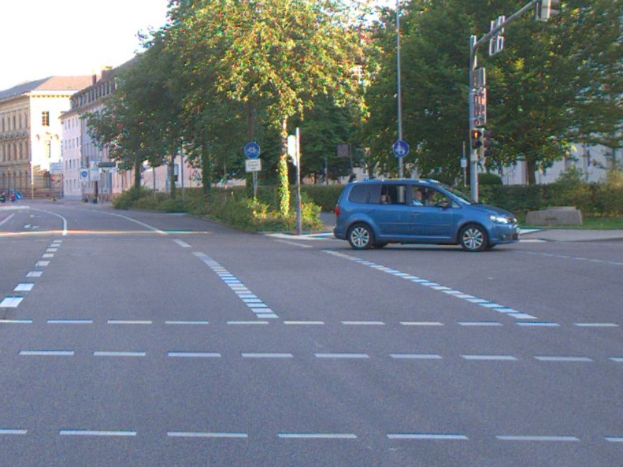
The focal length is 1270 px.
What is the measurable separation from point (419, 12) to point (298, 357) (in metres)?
45.2

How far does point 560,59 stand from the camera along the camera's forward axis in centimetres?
4462

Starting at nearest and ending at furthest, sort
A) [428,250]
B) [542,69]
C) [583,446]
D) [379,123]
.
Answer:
[583,446] → [428,250] → [542,69] → [379,123]

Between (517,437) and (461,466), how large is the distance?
3.41 ft

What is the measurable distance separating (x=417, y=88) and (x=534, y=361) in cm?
3917

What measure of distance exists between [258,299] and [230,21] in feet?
85.2

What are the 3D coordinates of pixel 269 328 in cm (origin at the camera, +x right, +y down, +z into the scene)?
(-48, 101, 1444)

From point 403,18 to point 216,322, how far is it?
41733 millimetres

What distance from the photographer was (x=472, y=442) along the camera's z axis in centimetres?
802

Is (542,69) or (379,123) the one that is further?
(379,123)

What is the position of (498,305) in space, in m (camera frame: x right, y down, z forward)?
(2.51, 0.91, 17.74)

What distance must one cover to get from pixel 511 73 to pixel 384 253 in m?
17.6

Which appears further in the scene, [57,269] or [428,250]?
[428,250]

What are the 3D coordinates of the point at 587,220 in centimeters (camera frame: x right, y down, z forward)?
(887, -43, 4258)

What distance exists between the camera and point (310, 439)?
7.98 m

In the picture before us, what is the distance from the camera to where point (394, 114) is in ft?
176

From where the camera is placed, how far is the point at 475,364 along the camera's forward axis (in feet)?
38.1

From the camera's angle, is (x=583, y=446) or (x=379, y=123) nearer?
(x=583, y=446)

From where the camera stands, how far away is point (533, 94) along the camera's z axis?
45013 mm

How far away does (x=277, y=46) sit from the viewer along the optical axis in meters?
44.3

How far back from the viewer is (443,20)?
4786cm

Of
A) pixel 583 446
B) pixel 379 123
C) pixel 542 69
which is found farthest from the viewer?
pixel 379 123

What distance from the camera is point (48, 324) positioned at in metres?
14.4
